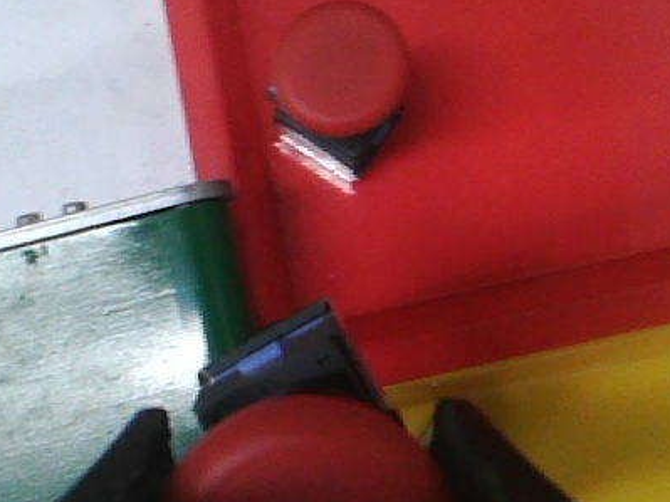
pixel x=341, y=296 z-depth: 29.7cm
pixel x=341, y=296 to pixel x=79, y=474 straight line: 11.1cm
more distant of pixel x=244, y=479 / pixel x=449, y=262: pixel x=449, y=262
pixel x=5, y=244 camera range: 23.1cm
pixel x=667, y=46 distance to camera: 30.7cm
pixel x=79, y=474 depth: 22.7cm
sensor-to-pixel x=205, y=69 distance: 27.4cm
